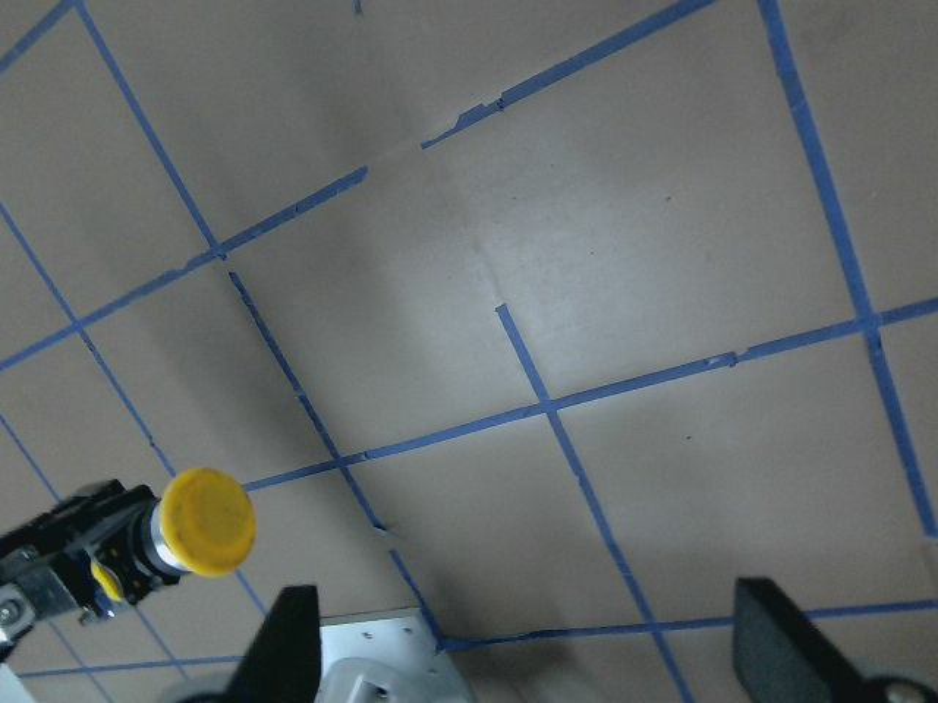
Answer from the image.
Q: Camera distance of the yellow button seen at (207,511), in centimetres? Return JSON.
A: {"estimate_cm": 34.6}
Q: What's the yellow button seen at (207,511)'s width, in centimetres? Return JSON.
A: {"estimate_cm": 5.3}
